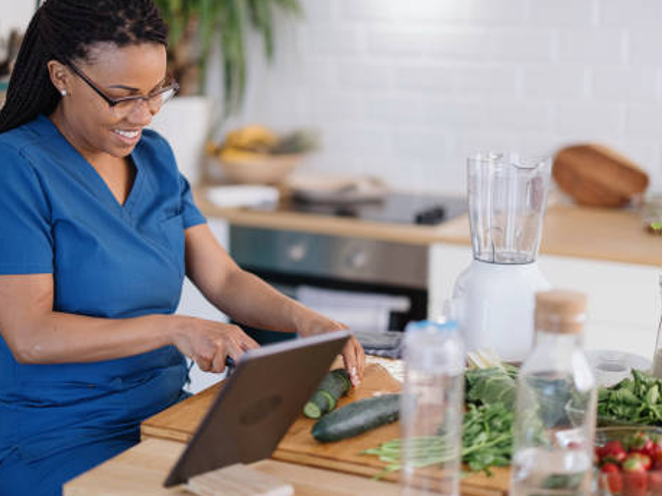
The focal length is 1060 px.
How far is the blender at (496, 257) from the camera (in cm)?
199.1
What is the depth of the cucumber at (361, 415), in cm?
169.2
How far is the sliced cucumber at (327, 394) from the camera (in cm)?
181.6
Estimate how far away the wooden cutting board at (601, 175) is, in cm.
379.5
